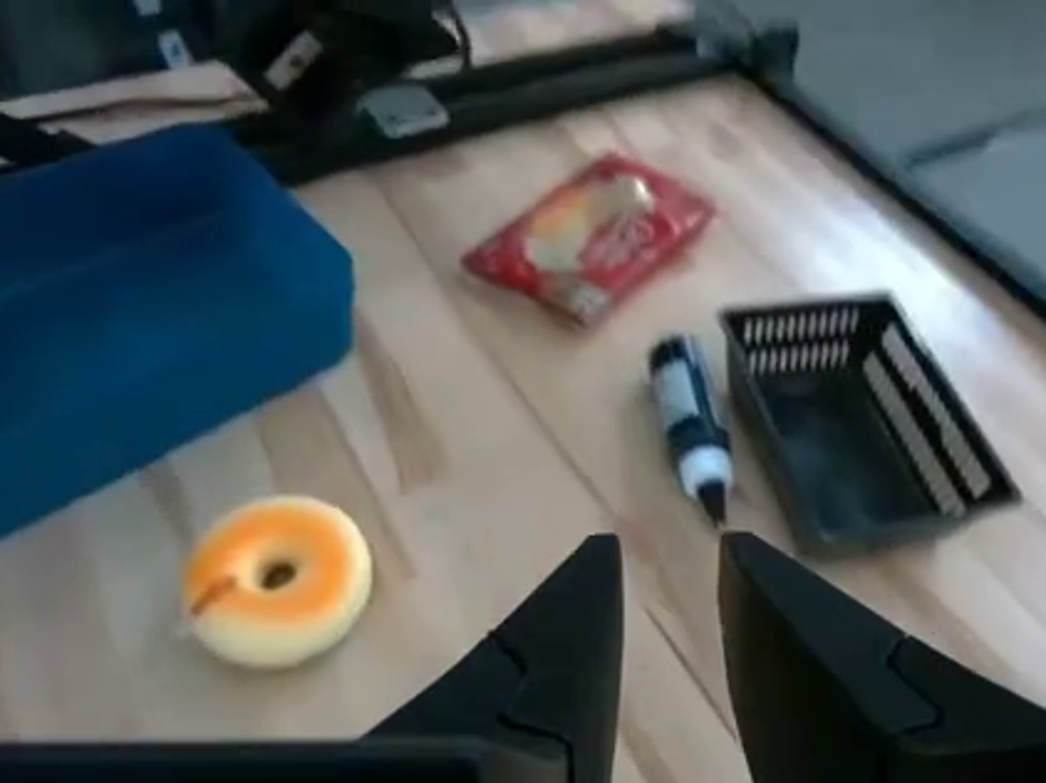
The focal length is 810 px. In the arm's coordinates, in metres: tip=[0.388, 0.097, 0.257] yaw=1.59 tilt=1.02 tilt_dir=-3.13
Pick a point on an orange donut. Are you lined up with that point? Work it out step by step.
Orange donut: at (281, 561)
Going straight down, the gripper lands: below the image
Offset right in the image ≈ -0.158 m
Offset up in the image ≈ 0.133 m
Image right, in the arm's axes = (cos(yaw), sin(yaw)) = (cos(1.59), sin(1.59)) = (-0.019, 1.000)
Image up, in the arm's axes = (-sin(yaw), cos(yaw)) = (-1.000, -0.019)
Move = offset right × image right + offset up × image up = -0.158 × (-0.019, 1.000) + 0.133 × (-1.000, -0.019) = (-0.130, -0.161) m
New position = tip + move = (0.388, 0.097) + (-0.130, -0.161) = (0.258, -0.064) m
Length of the move = √((-0.130)² + (-0.161)²) = 0.207 m
Lined up (within 0.02 m)? 0.207 ≥ 0.02, so no
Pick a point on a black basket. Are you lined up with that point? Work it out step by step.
Black basket: at (888, 469)
Going straight down, the gripper lands: below the image
Offset right in the image ≈ 0.154 m
Offset up in the image ≈ 0.224 m
Image right, in the arm's axes = (cos(yaw), sin(yaw)) = (cos(1.59), sin(1.59)) = (-0.019, 1.000)
Image up, in the arm's axes = (-sin(yaw), cos(yaw)) = (-1.000, -0.019)
Move = offset right × image right + offset up × image up = 0.154 × (-0.019, 1.000) + 0.224 × (-1.000, -0.019) = (-0.227, 0.150) m
New position = tip + move = (0.388, 0.097) + (-0.227, 0.150) = (0.161, 0.247) m
Length of the move = √((-0.227)² + 0.150²) = 0.272 m
Lined up (within 0.02 m)? 0.272 ≥ 0.02, so no
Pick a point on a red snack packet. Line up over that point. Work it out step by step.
Red snack packet: at (573, 256)
Going straight down, the gripper lands: below the image
Offset right in the image ≈ -0.032 m
Offset up in the image ≈ 0.372 m
Image right, in the arm's axes = (cos(yaw), sin(yaw)) = (cos(1.59), sin(1.59)) = (-0.019, 1.000)
Image up, in the arm's axes = (-sin(yaw), cos(yaw)) = (-1.000, -0.019)
Move = offset right × image right + offset up × image up = -0.032 × (-0.019, 1.000) + 0.372 × (-1.000, -0.019) = (-0.371, -0.039) m
New position = tip + move = (0.388, 0.097) + (-0.371, -0.039) = (0.017, 0.058) m
Length of the move = √((-0.371)² + (-0.039)²) = 0.373 m
Lined up before moving (within 0.02 m)? 0.373 ≥ 0.02, so no
